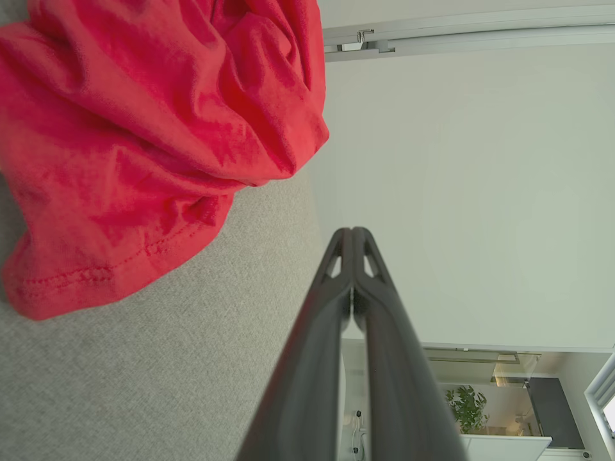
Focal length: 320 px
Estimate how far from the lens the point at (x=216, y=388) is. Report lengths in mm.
Around 206 mm.
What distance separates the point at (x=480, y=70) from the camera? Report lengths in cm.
The camera is 57.7 cm from the point at (x=480, y=70).
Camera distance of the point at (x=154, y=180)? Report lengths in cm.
Roughly 13.7 cm from the viewpoint.
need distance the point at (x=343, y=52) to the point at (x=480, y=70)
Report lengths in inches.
It's about 11.0 in.
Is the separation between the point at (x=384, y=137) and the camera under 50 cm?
No.
